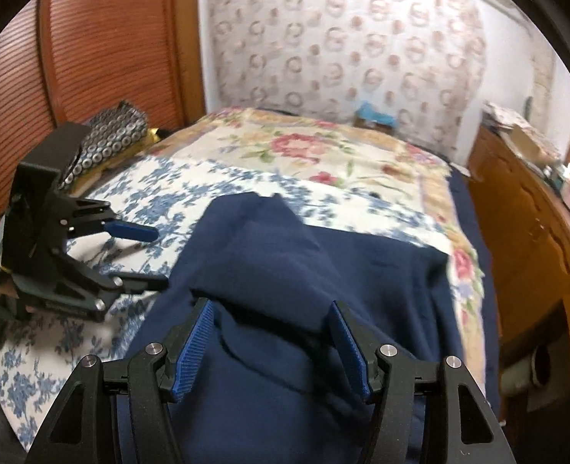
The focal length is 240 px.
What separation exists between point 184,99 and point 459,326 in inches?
59.19

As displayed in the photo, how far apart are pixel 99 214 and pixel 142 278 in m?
0.09

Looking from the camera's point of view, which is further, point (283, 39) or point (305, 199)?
point (283, 39)

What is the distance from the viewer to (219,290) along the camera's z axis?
0.15 meters

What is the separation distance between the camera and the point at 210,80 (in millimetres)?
1860

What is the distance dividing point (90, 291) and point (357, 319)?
172 millimetres

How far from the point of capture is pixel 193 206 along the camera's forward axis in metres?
0.28

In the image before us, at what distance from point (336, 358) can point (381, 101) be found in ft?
6.46

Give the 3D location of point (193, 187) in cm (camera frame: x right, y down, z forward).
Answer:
(-12.6, -6.3, 30.4)

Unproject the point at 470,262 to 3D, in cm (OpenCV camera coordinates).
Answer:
(59.2, 8.7, 57.2)

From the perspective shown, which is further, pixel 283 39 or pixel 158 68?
pixel 283 39

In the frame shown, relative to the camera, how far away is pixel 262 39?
1481mm

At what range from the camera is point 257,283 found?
14.7 centimetres

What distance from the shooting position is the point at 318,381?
0.12 metres

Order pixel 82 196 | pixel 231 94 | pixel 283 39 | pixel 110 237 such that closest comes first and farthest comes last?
pixel 110 237, pixel 82 196, pixel 283 39, pixel 231 94

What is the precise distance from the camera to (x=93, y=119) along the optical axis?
34.3 cm

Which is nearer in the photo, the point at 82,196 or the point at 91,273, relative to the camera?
the point at 91,273

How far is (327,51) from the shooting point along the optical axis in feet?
4.68

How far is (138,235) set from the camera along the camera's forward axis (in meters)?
0.21

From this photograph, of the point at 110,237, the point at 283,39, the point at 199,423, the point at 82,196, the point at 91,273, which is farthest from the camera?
the point at 283,39

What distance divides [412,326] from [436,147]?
1994 millimetres

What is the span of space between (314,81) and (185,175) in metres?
1.79

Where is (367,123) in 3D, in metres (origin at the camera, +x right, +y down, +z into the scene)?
(0.623, -0.808, 1.554)
